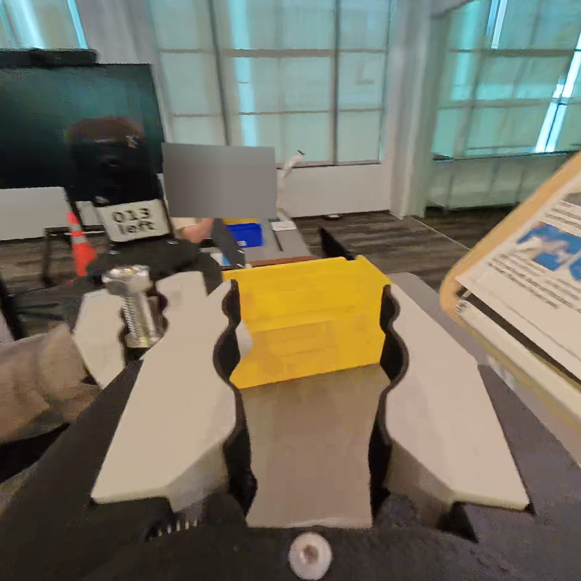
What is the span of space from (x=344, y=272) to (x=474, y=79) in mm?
5755

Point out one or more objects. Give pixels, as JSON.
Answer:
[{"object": "yellow bin", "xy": [307, 317]}]

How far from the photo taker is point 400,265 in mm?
3722

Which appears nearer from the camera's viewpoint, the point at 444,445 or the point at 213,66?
the point at 444,445

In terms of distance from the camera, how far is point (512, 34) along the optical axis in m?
4.791

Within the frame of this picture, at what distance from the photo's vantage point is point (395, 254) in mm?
4047

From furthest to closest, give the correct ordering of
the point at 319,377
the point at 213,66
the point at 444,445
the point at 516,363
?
the point at 213,66
the point at 319,377
the point at 516,363
the point at 444,445

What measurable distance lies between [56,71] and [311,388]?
3.892 m

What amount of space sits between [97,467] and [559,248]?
1.196 ft

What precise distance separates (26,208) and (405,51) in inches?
213.34

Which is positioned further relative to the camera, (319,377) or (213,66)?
(213,66)

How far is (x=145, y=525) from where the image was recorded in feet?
0.180

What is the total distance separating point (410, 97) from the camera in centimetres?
485.0

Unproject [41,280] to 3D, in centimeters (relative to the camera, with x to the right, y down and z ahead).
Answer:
(-260.6, -7.3, 383.5)

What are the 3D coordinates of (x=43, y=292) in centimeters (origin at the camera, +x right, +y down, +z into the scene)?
(-241.8, 5.0, 357.1)

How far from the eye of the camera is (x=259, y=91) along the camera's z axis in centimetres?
484.5

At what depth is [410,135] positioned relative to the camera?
490.9cm

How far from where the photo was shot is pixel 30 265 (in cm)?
426.8
